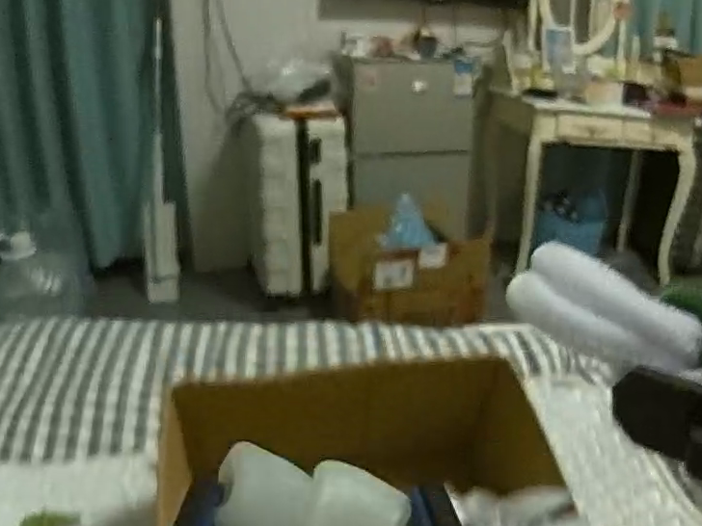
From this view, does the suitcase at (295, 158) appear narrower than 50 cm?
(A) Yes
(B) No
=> A
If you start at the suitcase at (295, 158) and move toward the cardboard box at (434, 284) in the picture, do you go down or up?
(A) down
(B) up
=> A
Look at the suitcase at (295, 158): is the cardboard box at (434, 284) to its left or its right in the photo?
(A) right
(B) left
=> A
